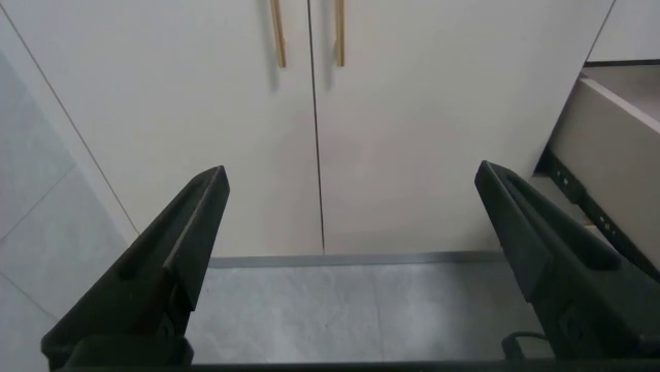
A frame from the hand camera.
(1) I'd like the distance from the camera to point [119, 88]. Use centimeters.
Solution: 48.4
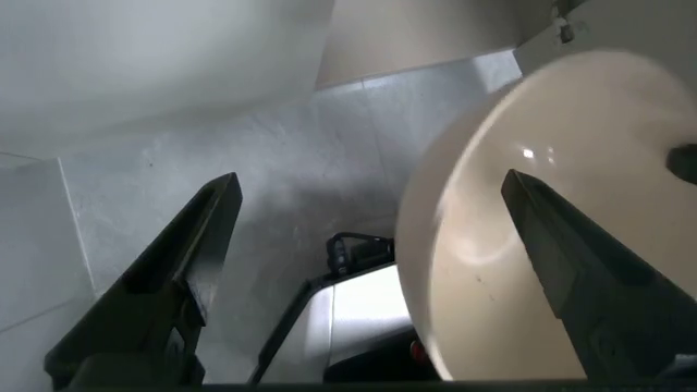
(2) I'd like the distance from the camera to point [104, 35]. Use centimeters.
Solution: 22.0
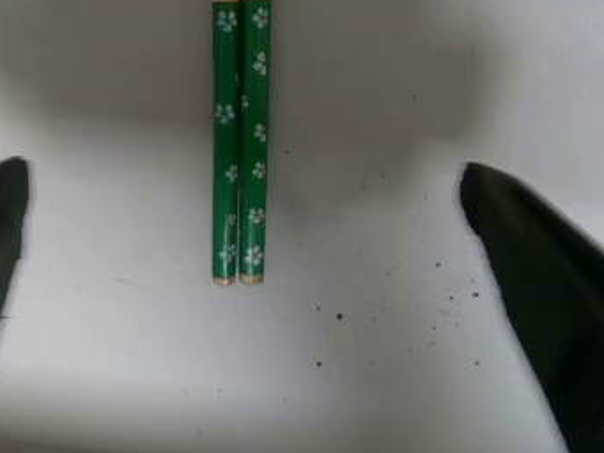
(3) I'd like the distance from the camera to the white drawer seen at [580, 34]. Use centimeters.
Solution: 14.5
